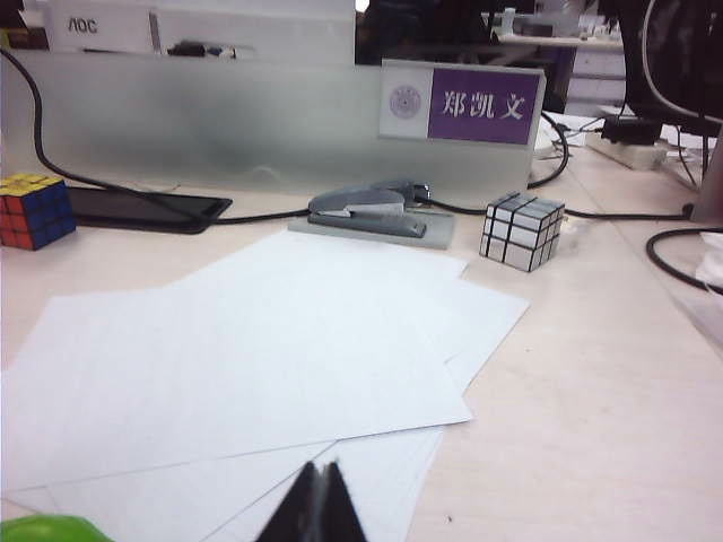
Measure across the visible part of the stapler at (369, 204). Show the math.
Actual size ≈ 11.1 cm
Endpoints: (311, 200), (407, 208)
Size in the image = sqrt((407 - 311)^2 + (208 - 200)^2) = 96 px
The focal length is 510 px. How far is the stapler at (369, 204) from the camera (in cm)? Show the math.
Depth = focal length * actual size / size in the image = 510 * 11.1 / 96 = 59.0 cm
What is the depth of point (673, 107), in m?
0.761
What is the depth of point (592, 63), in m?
3.593
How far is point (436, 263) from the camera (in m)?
0.520
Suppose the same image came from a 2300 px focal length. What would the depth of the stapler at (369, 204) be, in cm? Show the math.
Depth = focal length * actual size / size in the image = 2300 * 11.1 / 96 = 265.9 cm
